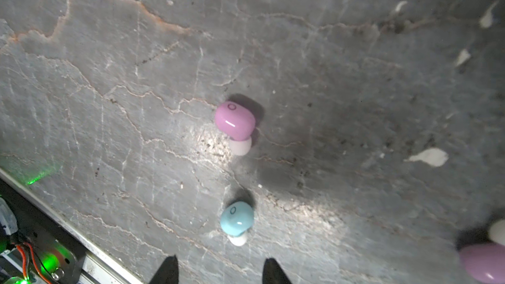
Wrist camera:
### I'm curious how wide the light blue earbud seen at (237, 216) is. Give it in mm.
18 mm

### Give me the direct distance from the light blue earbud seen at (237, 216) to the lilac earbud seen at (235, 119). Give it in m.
0.052 m

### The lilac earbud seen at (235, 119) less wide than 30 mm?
Yes

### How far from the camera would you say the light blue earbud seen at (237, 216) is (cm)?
12.0 cm

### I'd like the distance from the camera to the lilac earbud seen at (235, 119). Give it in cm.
10.3 cm

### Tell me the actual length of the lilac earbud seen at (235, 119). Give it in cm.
2.5 cm

